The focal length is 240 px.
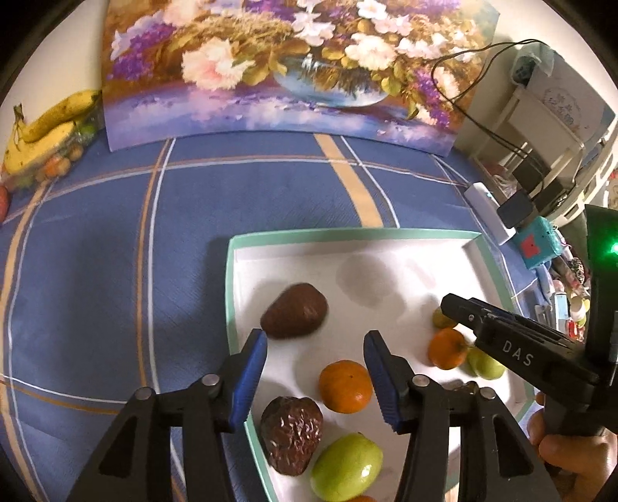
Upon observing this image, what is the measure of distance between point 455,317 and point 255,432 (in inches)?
6.37

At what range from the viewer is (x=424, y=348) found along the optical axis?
18.4cm

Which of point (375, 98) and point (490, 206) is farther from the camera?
point (490, 206)

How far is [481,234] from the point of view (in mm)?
243

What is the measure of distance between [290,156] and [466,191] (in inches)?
12.26

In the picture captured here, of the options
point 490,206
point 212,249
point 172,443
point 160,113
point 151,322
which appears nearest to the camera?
point 172,443

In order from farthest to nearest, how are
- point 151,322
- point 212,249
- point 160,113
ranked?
1. point 160,113
2. point 212,249
3. point 151,322

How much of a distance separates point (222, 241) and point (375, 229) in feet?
0.417

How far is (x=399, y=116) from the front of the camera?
0.302 meters

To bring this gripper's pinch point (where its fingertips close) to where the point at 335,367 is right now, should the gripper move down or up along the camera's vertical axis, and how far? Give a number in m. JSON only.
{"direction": "down", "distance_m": 0.024}

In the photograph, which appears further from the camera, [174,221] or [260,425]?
[174,221]

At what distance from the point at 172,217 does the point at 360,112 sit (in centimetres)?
28.8

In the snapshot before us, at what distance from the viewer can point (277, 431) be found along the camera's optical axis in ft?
0.351

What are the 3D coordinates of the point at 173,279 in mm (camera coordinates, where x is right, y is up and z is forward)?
(-106, -6, 158)

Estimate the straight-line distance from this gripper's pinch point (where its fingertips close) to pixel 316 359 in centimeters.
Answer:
4.0

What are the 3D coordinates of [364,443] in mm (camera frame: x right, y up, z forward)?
(31, -101, 111)

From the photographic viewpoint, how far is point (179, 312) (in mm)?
150

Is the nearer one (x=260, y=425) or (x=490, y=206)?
(x=260, y=425)

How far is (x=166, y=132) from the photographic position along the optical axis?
0.220 meters

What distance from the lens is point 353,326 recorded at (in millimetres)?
178

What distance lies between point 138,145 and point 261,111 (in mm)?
169

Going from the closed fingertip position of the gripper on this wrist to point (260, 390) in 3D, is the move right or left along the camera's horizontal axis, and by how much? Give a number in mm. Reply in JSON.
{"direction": "left", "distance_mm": 34}

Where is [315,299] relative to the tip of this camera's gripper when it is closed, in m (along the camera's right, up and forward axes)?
(0.002, 0.017, 0.022)

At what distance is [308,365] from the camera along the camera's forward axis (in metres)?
0.156

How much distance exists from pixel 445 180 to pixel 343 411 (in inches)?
15.22

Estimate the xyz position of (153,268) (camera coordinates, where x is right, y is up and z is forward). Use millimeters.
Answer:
(-125, 3, 156)

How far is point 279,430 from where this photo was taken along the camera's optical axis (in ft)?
0.351
